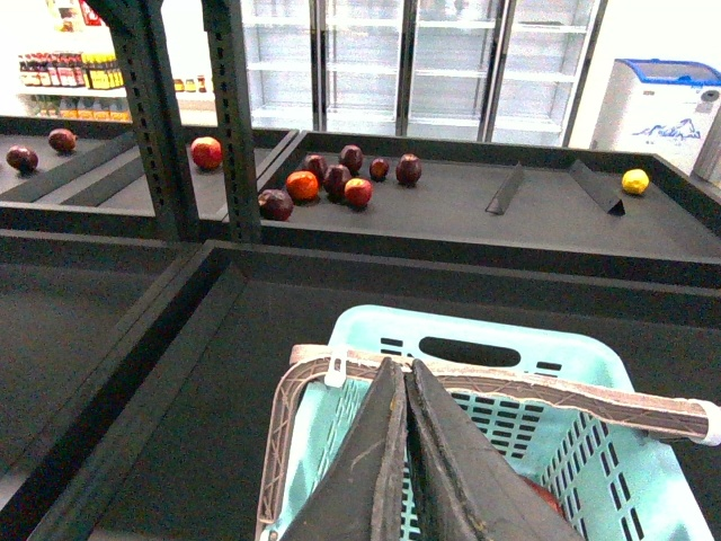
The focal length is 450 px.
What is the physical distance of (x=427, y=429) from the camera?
0.274 feet

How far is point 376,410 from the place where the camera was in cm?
7.7

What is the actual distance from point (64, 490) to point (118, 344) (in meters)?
0.198

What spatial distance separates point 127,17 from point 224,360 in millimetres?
538

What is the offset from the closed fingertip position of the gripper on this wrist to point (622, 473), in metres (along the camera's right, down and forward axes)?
(0.210, 0.144, 0.269)

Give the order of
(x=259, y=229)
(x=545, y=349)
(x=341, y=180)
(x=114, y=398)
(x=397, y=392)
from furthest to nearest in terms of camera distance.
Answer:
(x=341, y=180) → (x=259, y=229) → (x=114, y=398) → (x=545, y=349) → (x=397, y=392)

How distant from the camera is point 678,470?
1.070 feet

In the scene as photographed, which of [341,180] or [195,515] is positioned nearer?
[195,515]

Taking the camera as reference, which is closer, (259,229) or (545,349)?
(545,349)

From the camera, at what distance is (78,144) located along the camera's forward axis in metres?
1.613

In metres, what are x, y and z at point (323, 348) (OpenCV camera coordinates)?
(-0.022, 0.045, 0.279)

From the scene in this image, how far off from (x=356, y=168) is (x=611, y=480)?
1166 mm

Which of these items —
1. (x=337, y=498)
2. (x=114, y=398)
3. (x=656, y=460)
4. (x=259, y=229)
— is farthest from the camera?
(x=259, y=229)

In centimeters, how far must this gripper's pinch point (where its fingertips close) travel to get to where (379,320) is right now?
38.0

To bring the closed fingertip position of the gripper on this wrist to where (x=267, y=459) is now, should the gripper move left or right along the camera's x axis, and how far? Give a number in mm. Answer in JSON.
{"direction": "left", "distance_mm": 65}

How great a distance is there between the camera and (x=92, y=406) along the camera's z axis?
53.7 centimetres

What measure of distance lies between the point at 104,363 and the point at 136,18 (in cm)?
52.0

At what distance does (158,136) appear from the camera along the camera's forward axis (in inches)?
30.85

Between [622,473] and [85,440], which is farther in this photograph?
[85,440]

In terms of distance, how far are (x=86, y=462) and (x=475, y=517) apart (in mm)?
569

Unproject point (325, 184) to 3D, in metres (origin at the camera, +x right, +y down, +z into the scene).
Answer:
(-0.098, -0.256, 1.263)

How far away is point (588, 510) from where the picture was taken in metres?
0.412

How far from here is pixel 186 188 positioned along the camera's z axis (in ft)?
2.891

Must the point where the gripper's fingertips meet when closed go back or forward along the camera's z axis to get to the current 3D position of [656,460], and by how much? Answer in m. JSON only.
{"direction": "forward", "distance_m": 0.231}

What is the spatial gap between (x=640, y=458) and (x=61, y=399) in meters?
0.608

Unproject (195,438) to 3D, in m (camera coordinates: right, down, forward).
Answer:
(-0.208, 0.207, 0.566)

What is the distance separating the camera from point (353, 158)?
54.64 inches
